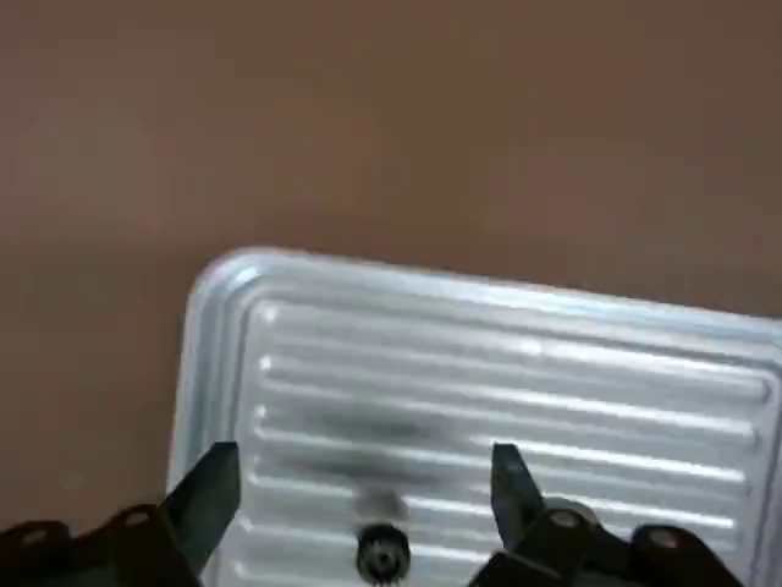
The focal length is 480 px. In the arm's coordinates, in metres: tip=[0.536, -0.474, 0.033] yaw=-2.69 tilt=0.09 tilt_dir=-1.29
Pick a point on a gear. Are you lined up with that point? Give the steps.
Gear: at (384, 547)
Where the gripper would land: (373, 420)
Offset right in the picture ~ 0.004 m
Offset up in the picture ~ -0.046 m
Picture right, in the arm's axes = (cos(yaw), sin(yaw)) = (cos(-2.69), sin(-2.69)) = (-0.900, -0.436)
Picture up, in the arm's axes = (-sin(yaw), cos(yaw)) = (0.436, -0.900)
Move = offset right * picture right + offset up * picture up = 0.004 * (-0.900, -0.436) + (-0.046) * (0.436, -0.900) = (-0.024, 0.040) m
Goal = tip + move = (0.536, -0.474) + (-0.024, 0.040) = (0.512, -0.434) m
Distance to move = sqrt((-0.024)**2 + 0.040**2) = 0.047 m
Lined up (within 0.02 m)? 0.047 >= 0.02, so no
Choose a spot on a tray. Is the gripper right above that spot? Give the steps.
Tray: at (364, 384)
Where the gripper would land: (373, 420)
Offset right in the picture ~ -0.003 m
Offset up in the picture ~ 0.016 m
Picture right, in the arm's axes = (cos(yaw), sin(yaw)) = (cos(-2.69), sin(-2.69)) = (-0.900, -0.436)
Picture up, in the arm's axes = (-sin(yaw), cos(yaw)) = (0.436, -0.900)
Move = offset right * picture right + offset up * picture up = -0.003 * (-0.900, -0.436) + 0.016 * (0.436, -0.900) = (0.010, -0.013) m
Goal = tip + move = (0.536, -0.474) + (0.010, -0.013) = (0.546, -0.487) m
Distance to move = sqrt(0.010**2 + (-0.013)**2) = 0.016 m
Lined up (within 0.02 m)? 0.016 < 0.02, so yes
